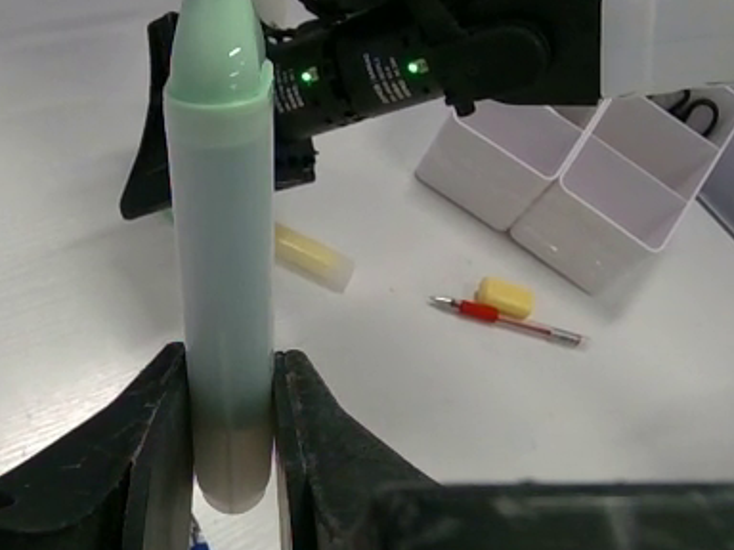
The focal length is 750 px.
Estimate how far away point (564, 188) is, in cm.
56.0
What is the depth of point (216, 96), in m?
0.09
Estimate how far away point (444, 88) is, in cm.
36.1
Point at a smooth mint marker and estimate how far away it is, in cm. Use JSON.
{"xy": [218, 86], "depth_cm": 9.0}
